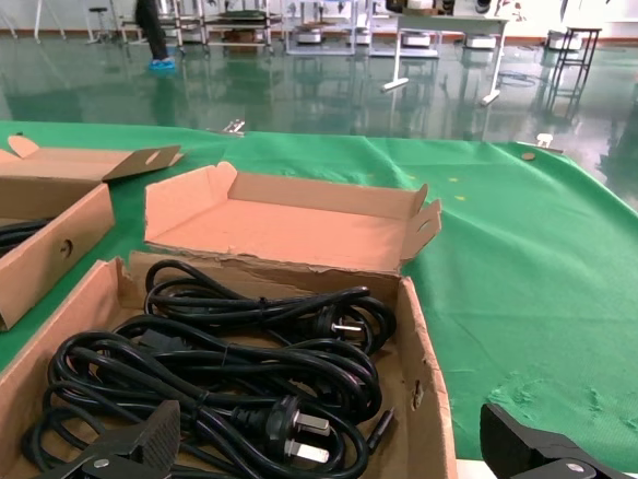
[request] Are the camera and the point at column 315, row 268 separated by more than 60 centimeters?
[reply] No.
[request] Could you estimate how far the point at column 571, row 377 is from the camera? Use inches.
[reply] Approximately 11.6 inches.
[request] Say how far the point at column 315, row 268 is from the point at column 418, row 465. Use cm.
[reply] Approximately 16.0 centimeters.
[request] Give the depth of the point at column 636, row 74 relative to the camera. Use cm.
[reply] Approximately 392.2 centimeters.
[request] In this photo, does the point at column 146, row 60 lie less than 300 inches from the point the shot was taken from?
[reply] Yes.
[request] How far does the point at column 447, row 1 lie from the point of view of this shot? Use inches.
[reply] Approximately 110.4 inches.
